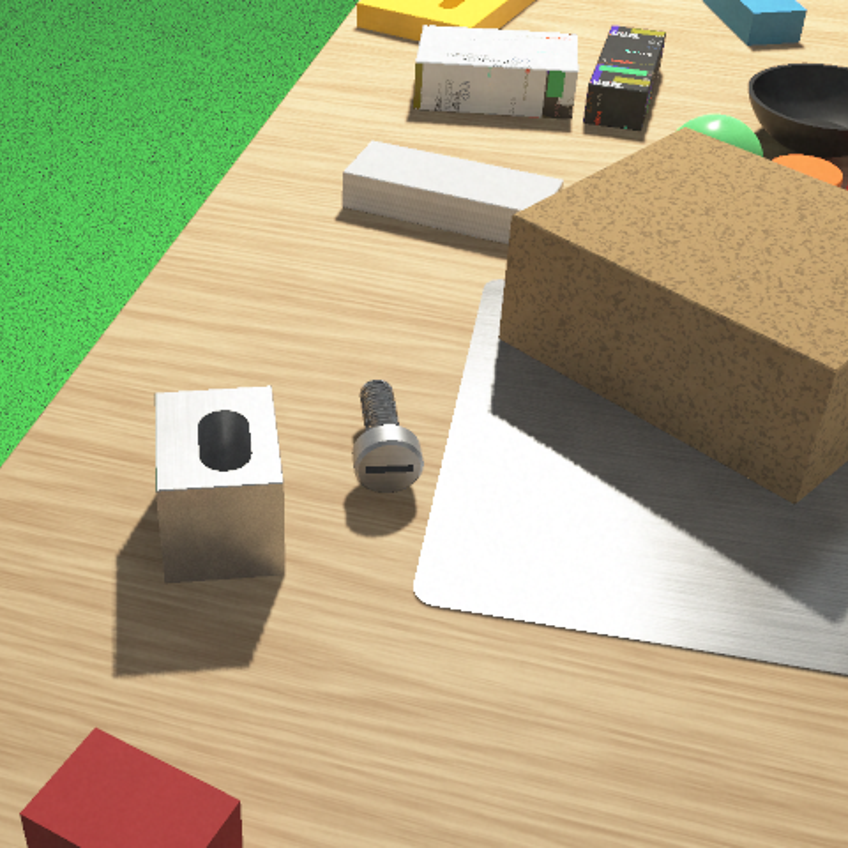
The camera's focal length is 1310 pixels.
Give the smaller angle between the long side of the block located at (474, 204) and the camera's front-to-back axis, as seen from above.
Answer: 72°.
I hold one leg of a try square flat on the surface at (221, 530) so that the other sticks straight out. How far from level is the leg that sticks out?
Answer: 0°.
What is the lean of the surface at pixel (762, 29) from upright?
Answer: 0°.
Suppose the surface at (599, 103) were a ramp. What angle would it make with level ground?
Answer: 90°.
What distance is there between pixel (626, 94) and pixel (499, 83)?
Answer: 82 millimetres.
